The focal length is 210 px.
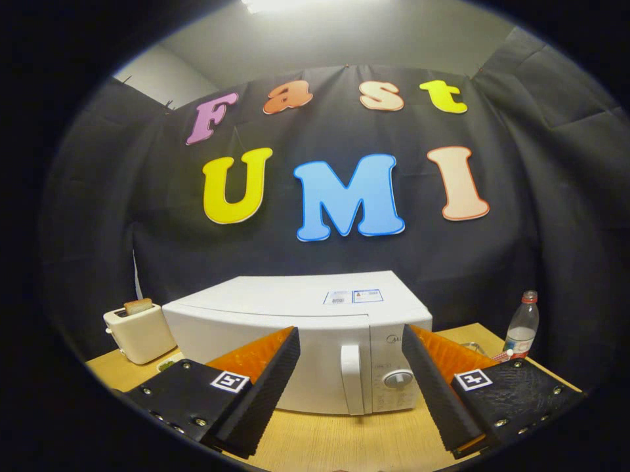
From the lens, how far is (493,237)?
477 millimetres

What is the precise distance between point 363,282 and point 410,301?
0.14m

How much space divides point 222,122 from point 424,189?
3.110 ft

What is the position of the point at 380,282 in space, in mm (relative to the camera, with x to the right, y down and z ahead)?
(117, 97, 368)

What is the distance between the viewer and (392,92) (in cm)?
68.6

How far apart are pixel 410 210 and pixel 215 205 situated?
696mm

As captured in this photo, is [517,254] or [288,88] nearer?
[517,254]

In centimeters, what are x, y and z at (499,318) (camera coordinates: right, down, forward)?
(55.4, 29.6, 42.8)

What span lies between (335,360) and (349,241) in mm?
474

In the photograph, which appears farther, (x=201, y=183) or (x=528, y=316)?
(x=201, y=183)

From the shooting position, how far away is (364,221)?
64.0cm

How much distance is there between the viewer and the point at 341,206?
66.4 cm

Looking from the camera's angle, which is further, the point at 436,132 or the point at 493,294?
the point at 436,132

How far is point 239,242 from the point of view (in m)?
0.73

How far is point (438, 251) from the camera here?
1.802 ft

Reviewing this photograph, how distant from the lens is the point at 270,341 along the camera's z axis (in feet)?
0.41

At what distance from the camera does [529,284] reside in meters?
0.39

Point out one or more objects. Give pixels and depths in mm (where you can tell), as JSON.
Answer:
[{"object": "upright door handle", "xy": [351, 379]}, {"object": "plate", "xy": [167, 363]}, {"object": "white microwave", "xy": [317, 358], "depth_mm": 209}, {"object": "clear plastic bottle", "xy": [522, 328]}, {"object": "wooden bench", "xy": [335, 436]}, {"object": "cream toaster", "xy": [139, 332]}]
